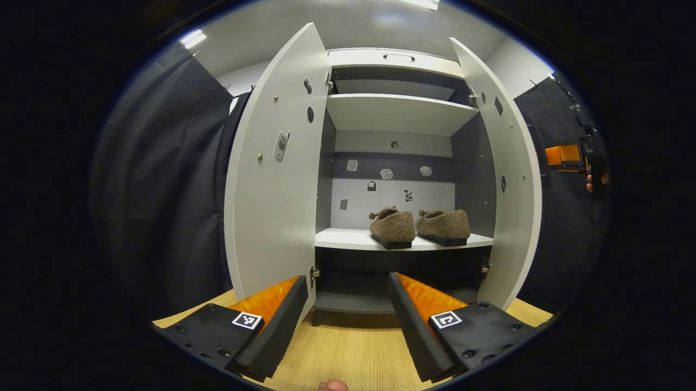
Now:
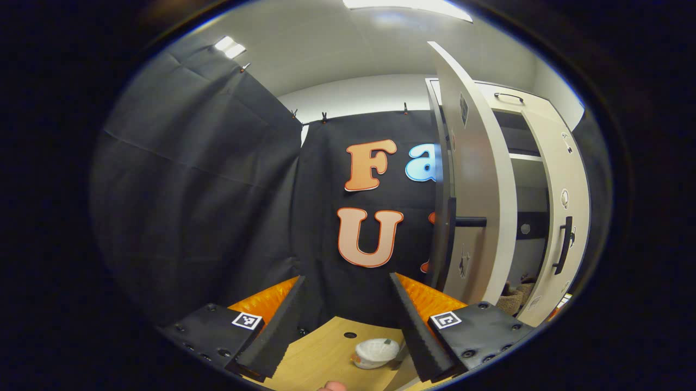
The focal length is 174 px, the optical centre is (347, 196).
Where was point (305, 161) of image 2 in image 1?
[230, 126]
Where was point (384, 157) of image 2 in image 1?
hidden
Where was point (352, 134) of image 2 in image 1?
hidden
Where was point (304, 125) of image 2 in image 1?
[235, 97]
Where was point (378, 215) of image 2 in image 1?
hidden
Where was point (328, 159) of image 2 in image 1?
hidden
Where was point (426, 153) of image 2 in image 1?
hidden
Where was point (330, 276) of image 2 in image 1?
hidden
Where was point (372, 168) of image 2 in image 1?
hidden
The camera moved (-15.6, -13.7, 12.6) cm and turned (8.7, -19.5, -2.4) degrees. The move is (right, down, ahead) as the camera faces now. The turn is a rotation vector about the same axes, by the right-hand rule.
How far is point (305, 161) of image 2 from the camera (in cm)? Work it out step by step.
Same point in image 1: (230, 126)
Lens distortion: too large to triangulate
Depth by eye ≈ 100.1 cm
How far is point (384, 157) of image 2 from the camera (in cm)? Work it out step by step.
Same point in image 1: hidden, so can't triangulate
Depth by eye ≈ 89.1 cm
